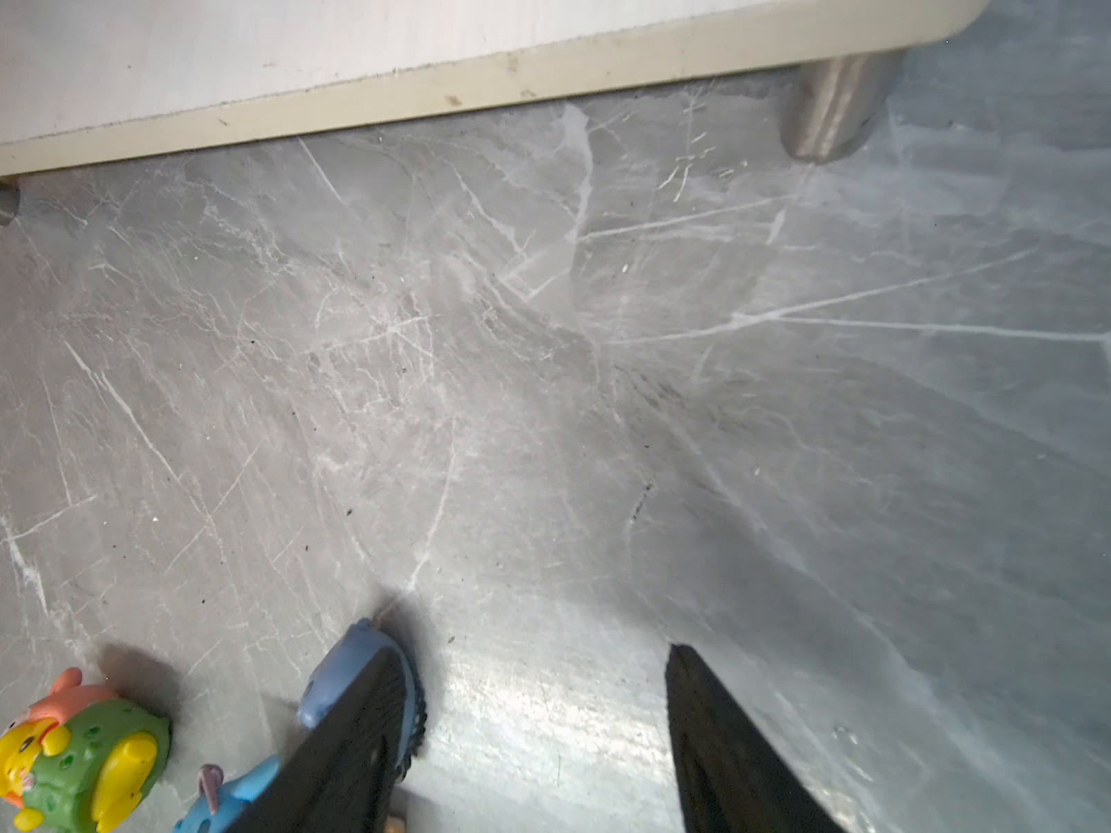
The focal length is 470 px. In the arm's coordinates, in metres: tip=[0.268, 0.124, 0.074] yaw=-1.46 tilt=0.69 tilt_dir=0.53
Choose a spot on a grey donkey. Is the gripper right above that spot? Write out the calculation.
Grey donkey: pixel (345, 650)
Going straight down, the gripper lands at: (600, 601)
Error right in the image ≈ -0.082 m
Error up in the image ≈ -0.016 m
Image right, in the arm's axes = (cos(yaw), sin(yaw)) = (cos(-1.46), sin(-1.46)) = (0.111, -0.994)
Image up, in the arm's axes = (-sin(yaw), cos(yaw)) = (0.994, 0.111)
Move = error right × image right + error up × image up = -0.082 × (0.111, -0.994) + (-0.016) × (0.994, 0.111) = (-0.025, 0.080) m
New position = tip + move = (0.268, 0.124) + (-0.025, 0.080) = (0.243, 0.204) m
Distance to move = √((-0.025)² + 0.080²) = 0.084 m
Lined up (within 0.02 m)? 0.084 ≥ 0.02, so no
